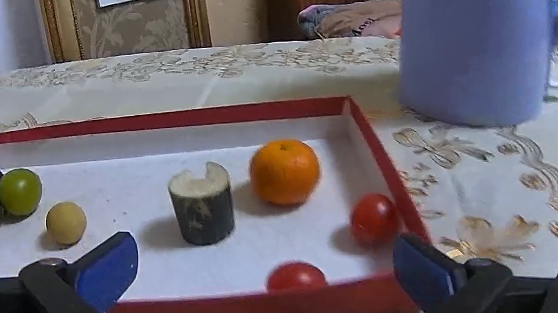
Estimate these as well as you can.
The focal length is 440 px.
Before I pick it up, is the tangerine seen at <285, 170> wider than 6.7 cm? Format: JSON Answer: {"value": false}
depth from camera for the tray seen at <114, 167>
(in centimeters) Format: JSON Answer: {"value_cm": 33.6}
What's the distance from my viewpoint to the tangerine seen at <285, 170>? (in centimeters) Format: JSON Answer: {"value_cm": 25.7}
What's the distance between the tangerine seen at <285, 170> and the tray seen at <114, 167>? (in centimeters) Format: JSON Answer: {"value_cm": 15.3}
